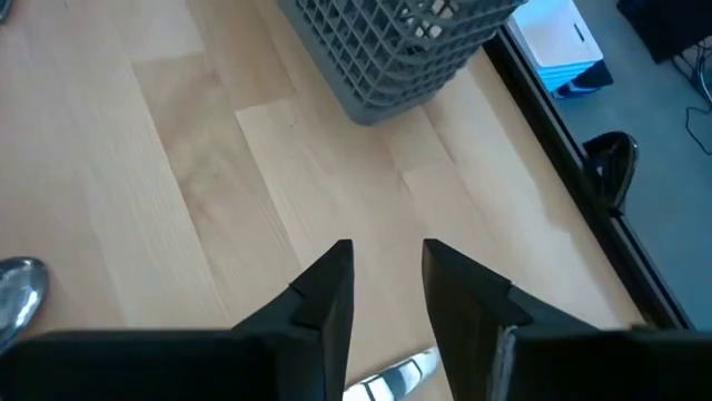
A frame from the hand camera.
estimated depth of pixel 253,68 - 25.3 centimetres
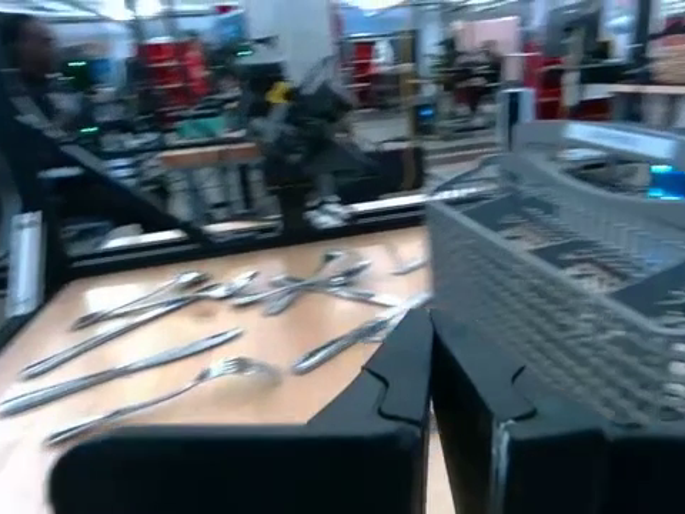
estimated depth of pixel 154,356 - 49.3 centimetres
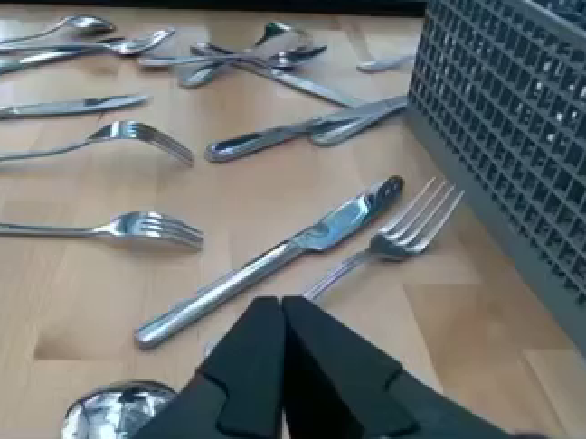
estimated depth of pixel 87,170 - 38.9 centimetres
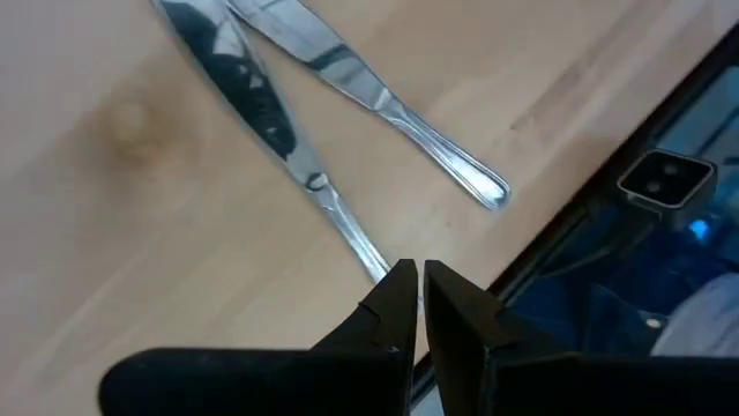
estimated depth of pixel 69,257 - 14.6 centimetres
